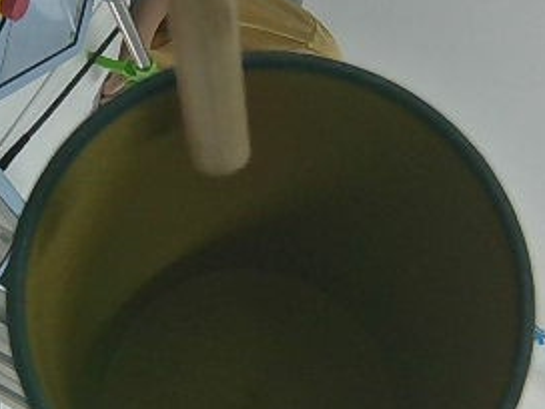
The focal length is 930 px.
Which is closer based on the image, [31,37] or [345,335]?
[345,335]

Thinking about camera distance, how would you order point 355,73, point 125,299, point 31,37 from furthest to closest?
point 31,37, point 125,299, point 355,73

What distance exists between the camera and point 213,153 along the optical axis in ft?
0.461

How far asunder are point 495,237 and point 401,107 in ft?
0.084

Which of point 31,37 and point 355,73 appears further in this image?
point 31,37

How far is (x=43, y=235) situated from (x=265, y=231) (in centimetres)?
6.2

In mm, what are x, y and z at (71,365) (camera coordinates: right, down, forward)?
(-38, 31, 175)

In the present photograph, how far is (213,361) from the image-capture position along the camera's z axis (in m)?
0.200

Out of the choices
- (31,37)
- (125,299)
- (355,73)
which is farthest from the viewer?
(31,37)

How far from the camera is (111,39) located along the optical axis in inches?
44.86

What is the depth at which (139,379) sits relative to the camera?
197 millimetres

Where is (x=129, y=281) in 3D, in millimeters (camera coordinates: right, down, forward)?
(-30, 16, 192)

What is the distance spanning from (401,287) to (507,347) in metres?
0.035

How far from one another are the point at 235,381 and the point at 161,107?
0.229 feet

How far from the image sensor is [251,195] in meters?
0.186

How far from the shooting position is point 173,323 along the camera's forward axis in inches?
7.99

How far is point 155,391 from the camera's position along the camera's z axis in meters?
0.196

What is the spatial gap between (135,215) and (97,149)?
0.093ft

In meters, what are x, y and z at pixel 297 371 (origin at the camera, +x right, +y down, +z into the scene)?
(0.005, 0.035, 0.198)

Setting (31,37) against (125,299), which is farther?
(31,37)

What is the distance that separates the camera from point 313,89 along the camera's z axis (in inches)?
6.22

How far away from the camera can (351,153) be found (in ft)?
0.549
